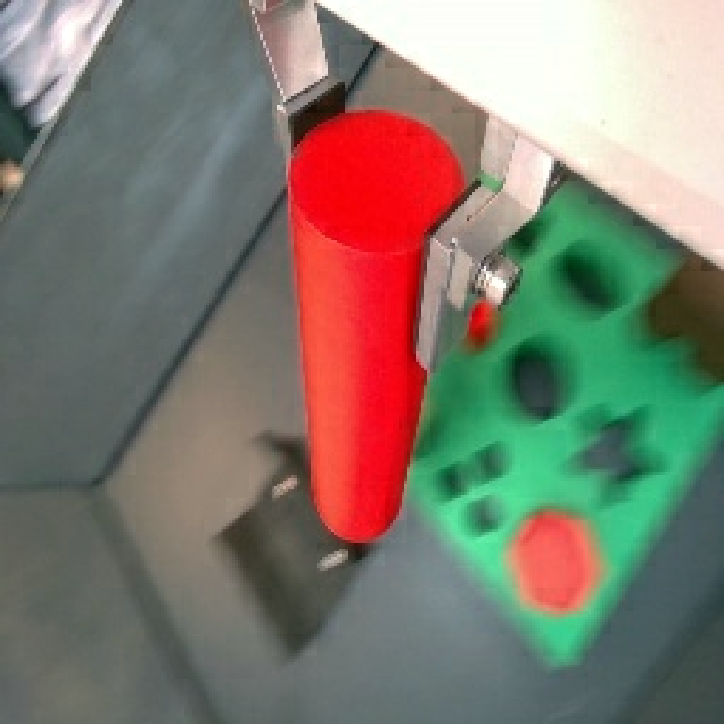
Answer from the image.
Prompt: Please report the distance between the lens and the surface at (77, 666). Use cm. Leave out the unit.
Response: 45.4

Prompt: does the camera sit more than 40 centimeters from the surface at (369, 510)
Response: No.

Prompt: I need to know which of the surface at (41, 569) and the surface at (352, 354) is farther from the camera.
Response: surface at (41, 569)

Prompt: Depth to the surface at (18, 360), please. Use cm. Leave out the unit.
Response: 49.8

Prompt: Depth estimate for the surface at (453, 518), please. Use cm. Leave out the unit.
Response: 36.1

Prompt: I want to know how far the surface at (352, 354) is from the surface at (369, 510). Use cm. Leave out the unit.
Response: 8.5

